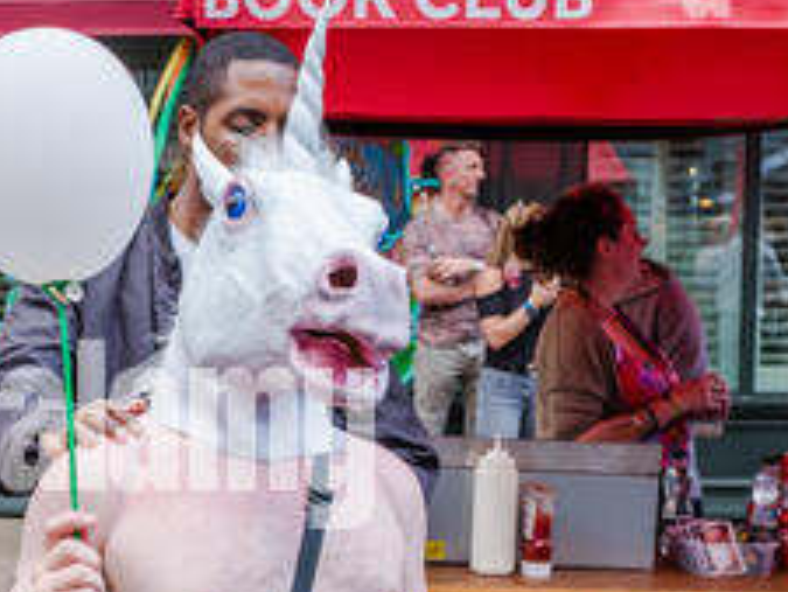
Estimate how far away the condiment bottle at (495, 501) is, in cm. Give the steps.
Edge pixels: (497, 442), (492, 576)
Real size ≈ 37.3 cm
Size in the image = √((497 - 492)² + (576 - 442)²) = 134 px
Focal length ≈ 1630 px
Depth = focal length · real size / size in the image = 1630 · 37.3 / 134 = 453.7 cm
